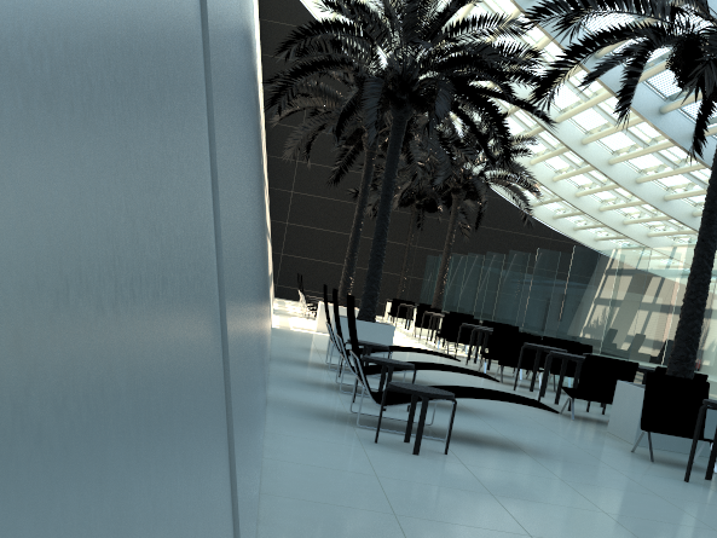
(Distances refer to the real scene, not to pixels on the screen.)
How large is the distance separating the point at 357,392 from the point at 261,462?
18.0ft

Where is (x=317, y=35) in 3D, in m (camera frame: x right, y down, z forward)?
(-0.67, -3.70, 17.65)

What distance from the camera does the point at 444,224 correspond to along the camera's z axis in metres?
42.9

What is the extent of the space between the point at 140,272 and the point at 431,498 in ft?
17.9

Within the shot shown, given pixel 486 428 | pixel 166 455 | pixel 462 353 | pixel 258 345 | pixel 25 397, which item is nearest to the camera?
pixel 25 397

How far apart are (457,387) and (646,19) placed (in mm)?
12930

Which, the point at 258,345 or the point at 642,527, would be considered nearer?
the point at 642,527

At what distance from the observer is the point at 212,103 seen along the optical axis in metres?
3.45

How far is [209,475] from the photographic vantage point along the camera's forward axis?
255cm

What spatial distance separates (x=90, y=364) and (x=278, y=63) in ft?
138

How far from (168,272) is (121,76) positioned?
0.51 m

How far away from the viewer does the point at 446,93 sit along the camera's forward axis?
16569 millimetres

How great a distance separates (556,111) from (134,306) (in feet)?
97.8

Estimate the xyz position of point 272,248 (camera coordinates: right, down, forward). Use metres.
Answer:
(-3.41, -0.77, 42.39)

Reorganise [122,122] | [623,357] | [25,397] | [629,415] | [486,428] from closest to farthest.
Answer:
[25,397], [122,122], [486,428], [629,415], [623,357]

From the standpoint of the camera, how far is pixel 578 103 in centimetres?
2889

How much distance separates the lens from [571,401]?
45.0 feet

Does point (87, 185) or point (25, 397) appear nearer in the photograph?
point (25, 397)

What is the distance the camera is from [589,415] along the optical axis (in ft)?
48.2

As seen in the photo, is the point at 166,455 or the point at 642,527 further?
the point at 642,527

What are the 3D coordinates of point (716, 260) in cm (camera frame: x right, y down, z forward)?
(497, -10, 1486)

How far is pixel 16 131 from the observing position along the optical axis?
0.83 m

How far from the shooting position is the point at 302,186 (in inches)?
1671
